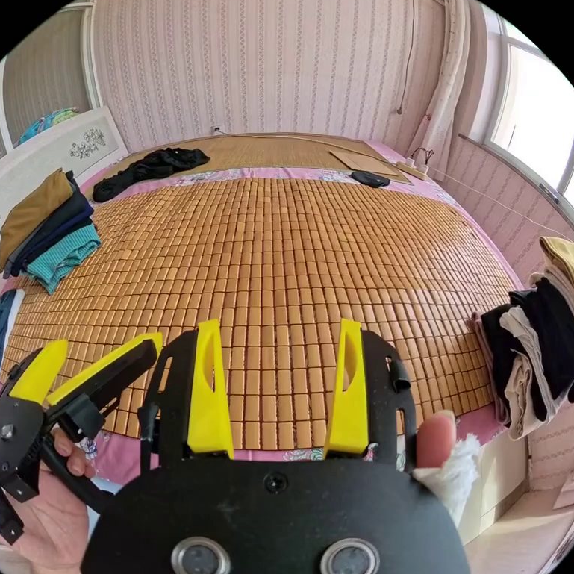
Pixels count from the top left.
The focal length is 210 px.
need distance the mat at pixel 276,266 to point 384,292
I need it in cm. Don't guess: give "NOT_FOUND" if it isn't shown.
23.2 cm
whats closer to the camera point 373,269 or the black garment at pixel 149,166
Don't guess: give "NOT_FOUND" if it isn't shown.
point 373,269
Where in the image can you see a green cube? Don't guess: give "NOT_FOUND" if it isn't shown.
NOT_FOUND
